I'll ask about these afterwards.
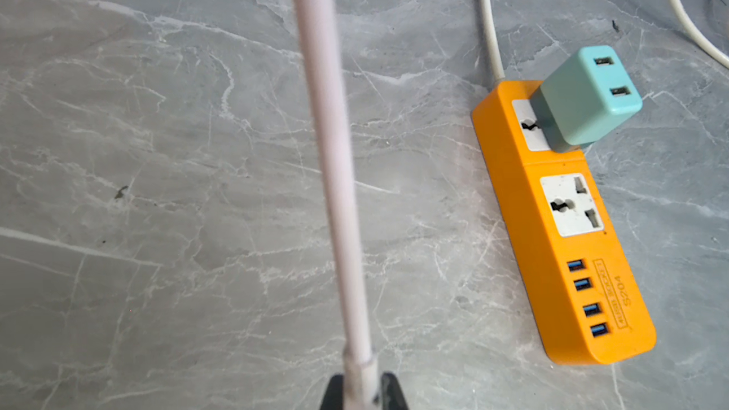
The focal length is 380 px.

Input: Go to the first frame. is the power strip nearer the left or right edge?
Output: right
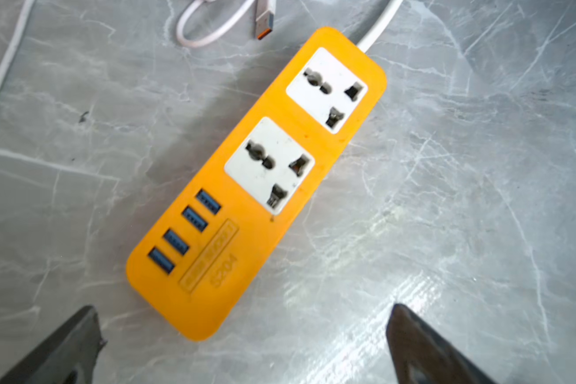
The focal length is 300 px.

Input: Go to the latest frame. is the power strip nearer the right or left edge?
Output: left
